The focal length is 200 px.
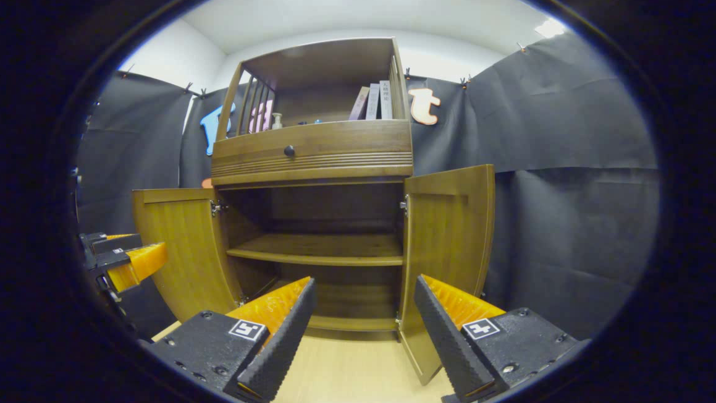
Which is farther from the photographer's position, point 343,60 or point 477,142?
point 477,142

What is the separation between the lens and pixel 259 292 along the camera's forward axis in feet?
2.203

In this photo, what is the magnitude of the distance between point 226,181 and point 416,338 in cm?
67.6

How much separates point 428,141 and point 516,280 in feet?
3.103

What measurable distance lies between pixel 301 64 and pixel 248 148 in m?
0.519

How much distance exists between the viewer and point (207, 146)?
871mm

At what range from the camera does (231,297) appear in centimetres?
48.7

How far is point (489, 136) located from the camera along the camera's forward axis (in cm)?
86.2

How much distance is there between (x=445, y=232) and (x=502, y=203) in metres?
0.876

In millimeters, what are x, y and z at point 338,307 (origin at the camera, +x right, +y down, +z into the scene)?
(-78, 454, 642)

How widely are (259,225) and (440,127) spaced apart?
111.9 centimetres

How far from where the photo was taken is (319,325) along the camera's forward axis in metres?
0.518

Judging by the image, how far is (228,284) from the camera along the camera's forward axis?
490 millimetres

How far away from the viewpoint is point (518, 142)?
2.102 feet

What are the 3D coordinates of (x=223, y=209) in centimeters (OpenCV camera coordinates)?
(-43.4, 2.9, 52.9)

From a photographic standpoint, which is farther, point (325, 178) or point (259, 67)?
point (259, 67)

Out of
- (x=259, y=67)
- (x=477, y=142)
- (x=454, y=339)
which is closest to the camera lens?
(x=454, y=339)

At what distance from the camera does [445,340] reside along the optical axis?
71 mm

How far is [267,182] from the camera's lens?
1.517 feet

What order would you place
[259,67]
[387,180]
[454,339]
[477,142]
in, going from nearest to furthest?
1. [454,339]
2. [387,180]
3. [259,67]
4. [477,142]

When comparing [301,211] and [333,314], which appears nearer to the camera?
[333,314]

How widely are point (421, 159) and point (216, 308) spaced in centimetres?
117.6

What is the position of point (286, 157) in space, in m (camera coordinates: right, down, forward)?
(-0.175, -0.123, 0.450)
